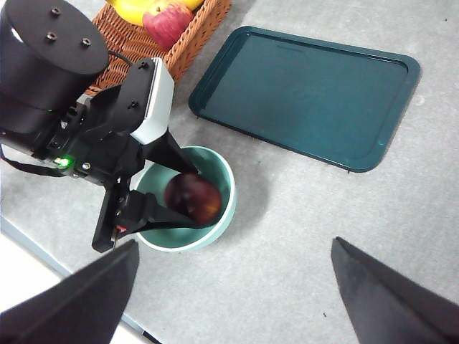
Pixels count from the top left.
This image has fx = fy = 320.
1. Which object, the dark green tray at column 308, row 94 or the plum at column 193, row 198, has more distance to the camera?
The dark green tray.
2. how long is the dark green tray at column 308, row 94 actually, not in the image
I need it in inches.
10.7 inches.
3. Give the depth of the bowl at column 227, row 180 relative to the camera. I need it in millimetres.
340 millimetres.
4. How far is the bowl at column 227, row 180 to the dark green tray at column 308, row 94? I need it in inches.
6.5 inches.
